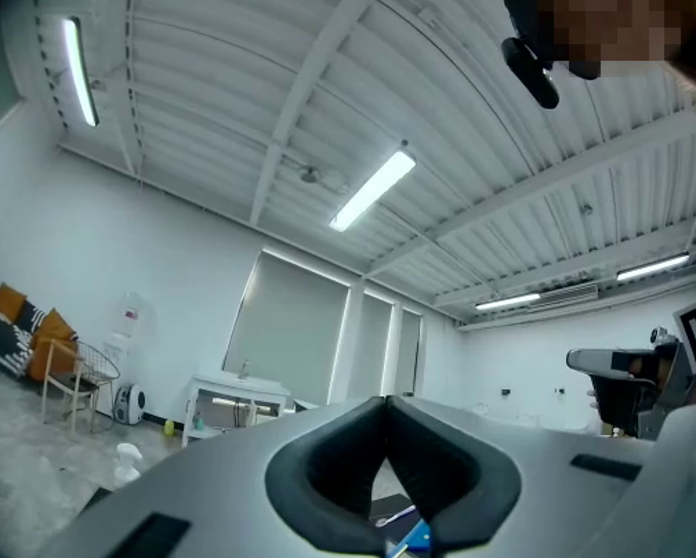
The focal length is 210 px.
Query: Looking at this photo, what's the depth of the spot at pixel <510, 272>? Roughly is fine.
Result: It's 323 cm away.
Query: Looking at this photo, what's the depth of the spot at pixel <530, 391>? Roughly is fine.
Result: It's 327 cm away.
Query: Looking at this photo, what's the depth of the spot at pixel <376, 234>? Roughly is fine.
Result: It's 327 cm away.
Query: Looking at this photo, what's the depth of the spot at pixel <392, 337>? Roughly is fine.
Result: It's 442 cm away.
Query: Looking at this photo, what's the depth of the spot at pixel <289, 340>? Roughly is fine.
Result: It's 352 cm away.
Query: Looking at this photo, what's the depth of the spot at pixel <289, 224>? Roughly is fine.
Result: It's 353 cm away.
